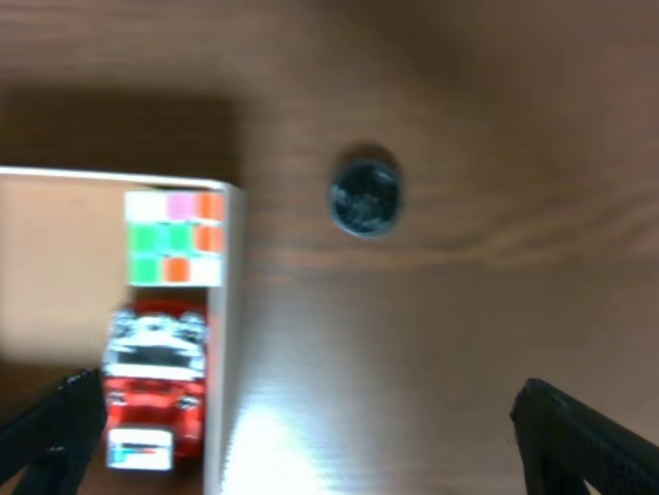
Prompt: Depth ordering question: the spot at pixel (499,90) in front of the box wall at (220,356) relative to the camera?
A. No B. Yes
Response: A

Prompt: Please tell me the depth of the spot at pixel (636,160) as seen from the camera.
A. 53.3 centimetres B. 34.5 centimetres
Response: B

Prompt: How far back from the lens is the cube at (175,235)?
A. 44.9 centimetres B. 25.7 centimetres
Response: B

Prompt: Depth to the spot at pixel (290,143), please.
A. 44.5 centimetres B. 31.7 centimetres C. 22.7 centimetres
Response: B

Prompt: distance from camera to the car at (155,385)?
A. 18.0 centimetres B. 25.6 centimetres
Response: B

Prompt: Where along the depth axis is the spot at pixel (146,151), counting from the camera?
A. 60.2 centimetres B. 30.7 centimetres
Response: B

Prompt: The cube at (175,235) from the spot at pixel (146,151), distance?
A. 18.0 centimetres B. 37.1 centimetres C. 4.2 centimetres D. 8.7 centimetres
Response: D

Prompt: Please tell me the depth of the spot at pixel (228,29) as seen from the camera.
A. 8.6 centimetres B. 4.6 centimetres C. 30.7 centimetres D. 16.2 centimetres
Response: C

